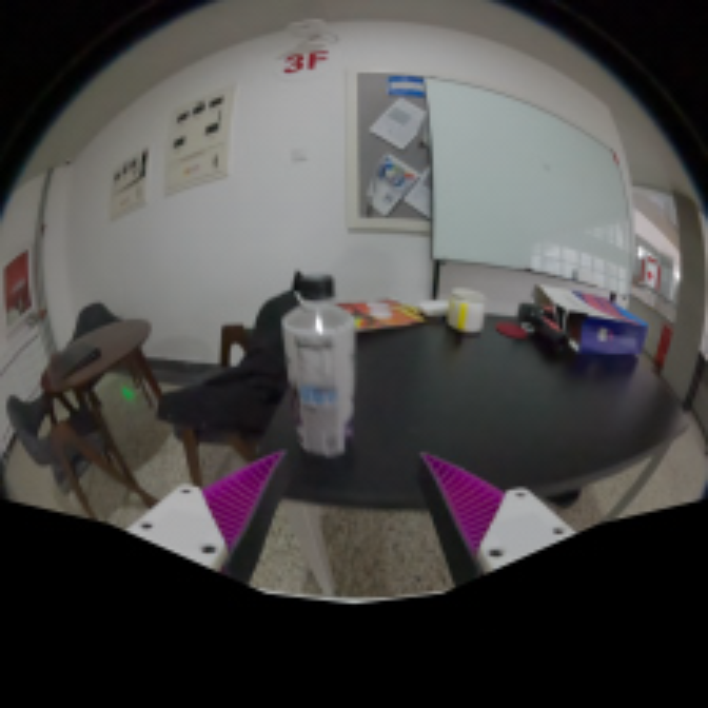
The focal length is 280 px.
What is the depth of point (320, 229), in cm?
137.5
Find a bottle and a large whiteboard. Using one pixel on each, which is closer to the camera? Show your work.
Bottle: pixel (317, 336), depth ≈ 22.8 cm
Large whiteboard: pixel (513, 184), depth ≈ 80.8 cm
Compare the depths: 22.8 < 80.8
Answer: bottle
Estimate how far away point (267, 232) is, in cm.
140.2
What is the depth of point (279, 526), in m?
0.92
